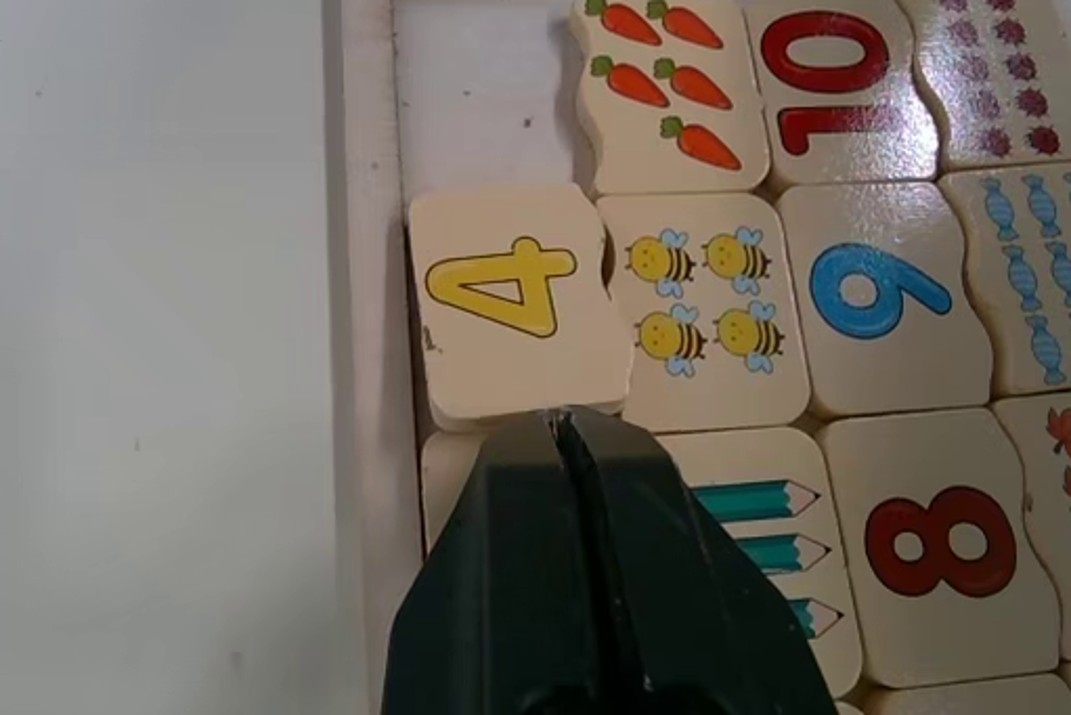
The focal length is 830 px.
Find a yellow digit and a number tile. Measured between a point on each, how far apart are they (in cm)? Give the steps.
Yellow digit: at (529, 267), depth ~ 11.8 cm
Number tile: at (952, 592), depth ~ 10.9 cm
Gap in the image plane ~ 7.1 cm
Depth gap = 11.8 - 10.9 = 0.9 cm
Total distance = sqrt(gap in the image plane**2 + depth gap**2) = sqrt(7.1**2 + 0.9**2) = 7.2 cm
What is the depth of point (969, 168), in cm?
12.9
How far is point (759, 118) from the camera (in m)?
0.128
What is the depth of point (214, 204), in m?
0.124
